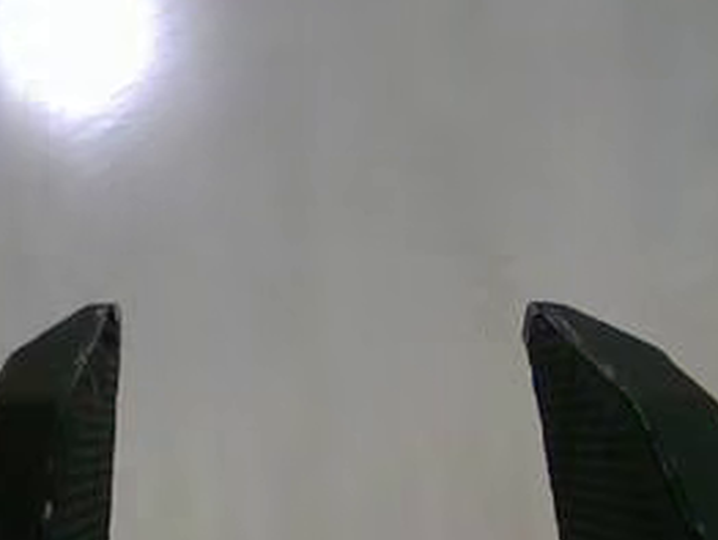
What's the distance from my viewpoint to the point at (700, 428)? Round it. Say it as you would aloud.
Nine centimetres.
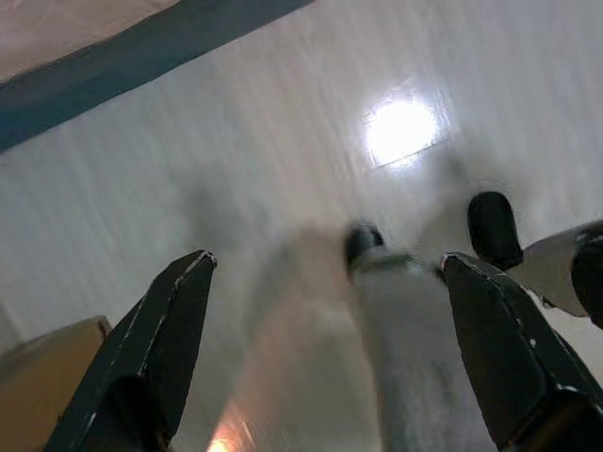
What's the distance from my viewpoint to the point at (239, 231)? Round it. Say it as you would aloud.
Sixty-nine centimetres.
